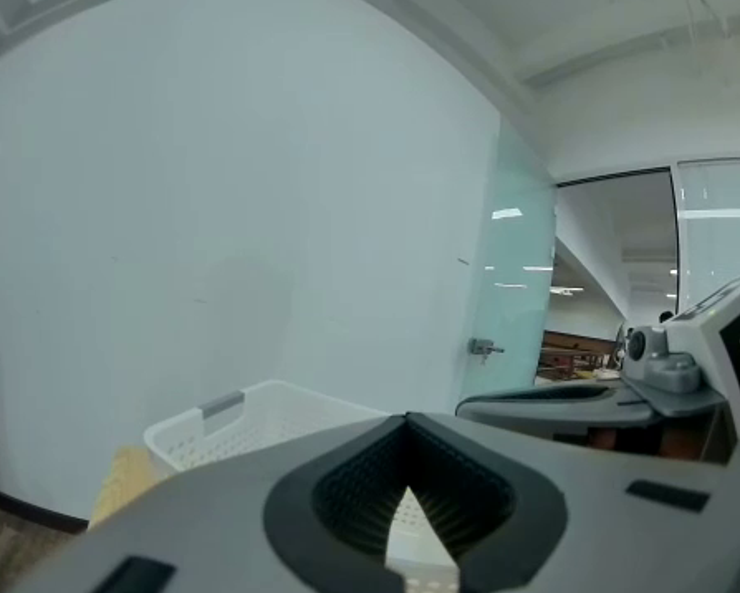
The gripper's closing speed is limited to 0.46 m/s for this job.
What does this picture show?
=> A wide-angle view past grey and black gripper jaws shows a white plastic basket near a plain white wall, with an open glass door on the right leading to another room.
What's the distance to point (x=259, y=120) from the camera position?
=> 739 millimetres
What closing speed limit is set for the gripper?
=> 0.46 m/s
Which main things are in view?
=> Gripper jaws, basket, wall, glass door, door handle
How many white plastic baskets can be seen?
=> One
farther from camera: point (x=515, y=305) or point (x=353, y=65)?
=> point (x=515, y=305)
Which object lies further away from the lens, point (x=461, y=347) or the basket at (x=232, y=424)?
=> point (x=461, y=347)
